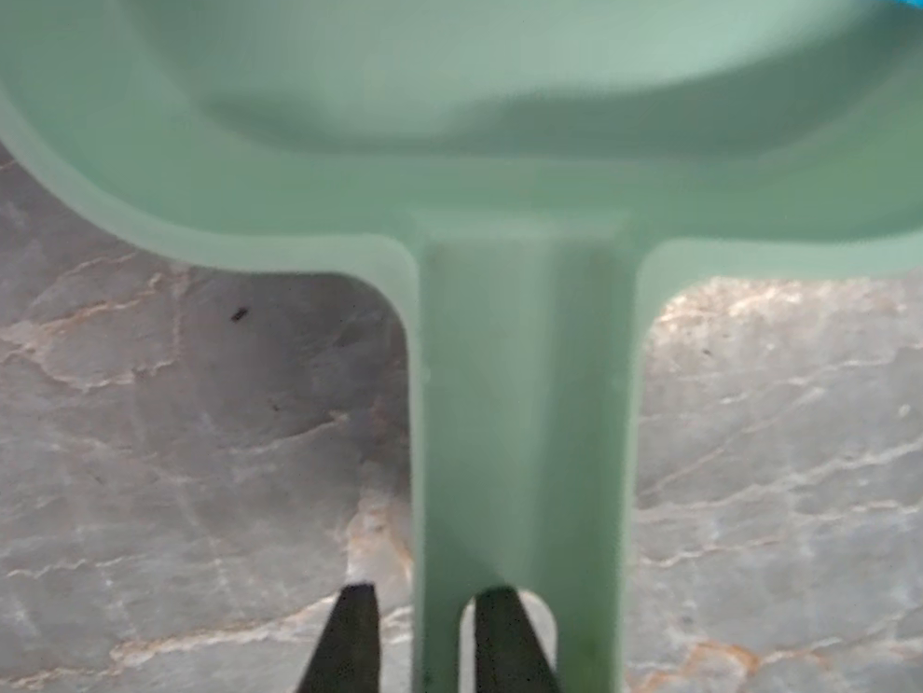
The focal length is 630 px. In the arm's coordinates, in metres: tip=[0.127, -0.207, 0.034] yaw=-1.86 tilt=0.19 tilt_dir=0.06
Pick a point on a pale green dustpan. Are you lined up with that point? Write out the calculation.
Pale green dustpan: at (303, 24)
Where the gripper would land: (414, 499)
Offset right in the picture ≈ -0.017 m
Offset up in the picture ≈ 0.081 m
Picture right, in the arm's axes = (cos(yaw), sin(yaw)) = (cos(-1.86), sin(-1.86)) = (-0.285, -0.958)
Picture up, in the arm's axes = (-sin(yaw), cos(yaw)) = (0.958, -0.285)
Move = offset right * picture right + offset up * picture up = -0.017 * (-0.285, -0.958) + 0.081 * (0.958, -0.285) = (0.082, -0.007) m
Goal = tip + move = (0.127, -0.207) + (0.082, -0.007) = (0.209, -0.214) m
Length of the move = sqrt(0.082^2 + (-0.007)^2) = 0.082 m
Lined up (within 0.02 m)? 0.082 >= 0.02, so no
